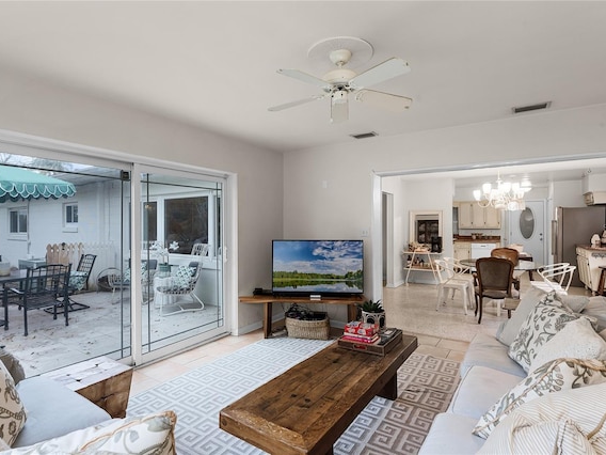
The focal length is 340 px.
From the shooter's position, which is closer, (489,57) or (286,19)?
(286,19)

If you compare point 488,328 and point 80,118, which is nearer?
point 80,118

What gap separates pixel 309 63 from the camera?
92.1 inches

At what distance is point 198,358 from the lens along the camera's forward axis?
358cm

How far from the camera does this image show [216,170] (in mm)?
4045

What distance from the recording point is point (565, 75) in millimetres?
2569

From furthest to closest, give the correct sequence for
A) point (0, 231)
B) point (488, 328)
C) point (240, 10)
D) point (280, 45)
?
1. point (488, 328)
2. point (0, 231)
3. point (280, 45)
4. point (240, 10)

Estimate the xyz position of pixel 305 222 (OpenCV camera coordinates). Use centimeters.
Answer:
(4, -7, 495)

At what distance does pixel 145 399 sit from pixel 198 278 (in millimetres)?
1626

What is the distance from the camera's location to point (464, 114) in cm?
346

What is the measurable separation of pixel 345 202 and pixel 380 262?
3.01ft

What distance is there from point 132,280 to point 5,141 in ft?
4.95

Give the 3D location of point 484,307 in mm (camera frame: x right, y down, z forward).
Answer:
(3034, 1325, 5775)

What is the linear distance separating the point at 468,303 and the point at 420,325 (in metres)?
1.54

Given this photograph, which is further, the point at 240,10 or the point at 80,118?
the point at 80,118

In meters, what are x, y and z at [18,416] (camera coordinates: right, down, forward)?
(-1.21, 0.80, 1.45)

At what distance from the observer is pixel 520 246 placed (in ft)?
28.1

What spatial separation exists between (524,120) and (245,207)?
3230 mm

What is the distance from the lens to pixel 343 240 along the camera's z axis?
4.34 m

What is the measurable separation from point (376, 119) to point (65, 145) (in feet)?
9.35

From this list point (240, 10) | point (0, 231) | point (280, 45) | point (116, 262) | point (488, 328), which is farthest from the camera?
point (488, 328)

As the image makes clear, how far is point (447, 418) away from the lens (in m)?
1.67

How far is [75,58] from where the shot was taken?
222 centimetres
